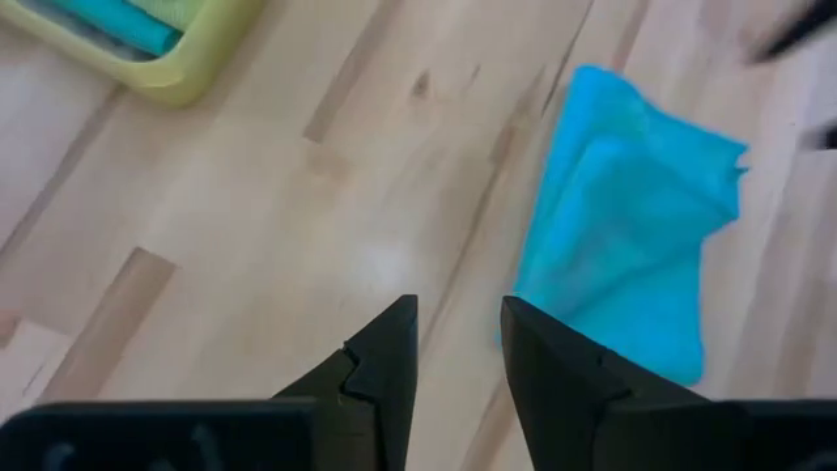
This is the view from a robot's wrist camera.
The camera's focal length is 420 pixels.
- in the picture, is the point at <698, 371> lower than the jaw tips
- Yes.
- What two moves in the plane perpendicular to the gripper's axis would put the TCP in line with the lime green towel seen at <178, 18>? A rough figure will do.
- Left by 12 cm, up by 9 cm.
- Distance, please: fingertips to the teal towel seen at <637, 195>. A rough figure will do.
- 23 cm.
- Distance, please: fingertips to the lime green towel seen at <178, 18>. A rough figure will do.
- 19 cm.
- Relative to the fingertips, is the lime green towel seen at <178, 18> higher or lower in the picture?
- Higher.
